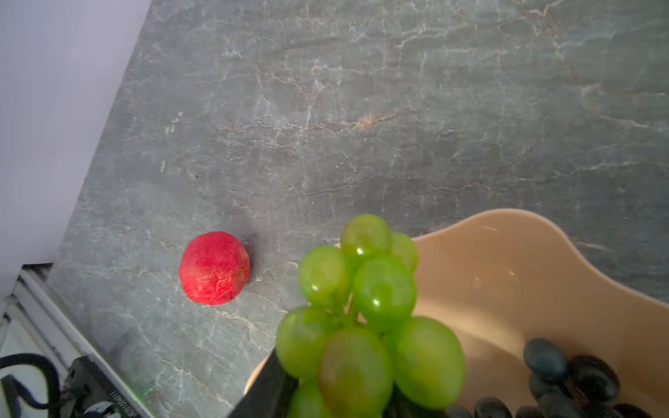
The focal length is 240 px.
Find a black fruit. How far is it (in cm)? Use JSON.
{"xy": [593, 376], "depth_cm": 11.6}
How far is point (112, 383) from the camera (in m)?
0.284
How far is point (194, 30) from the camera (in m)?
0.329
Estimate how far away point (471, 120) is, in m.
0.188
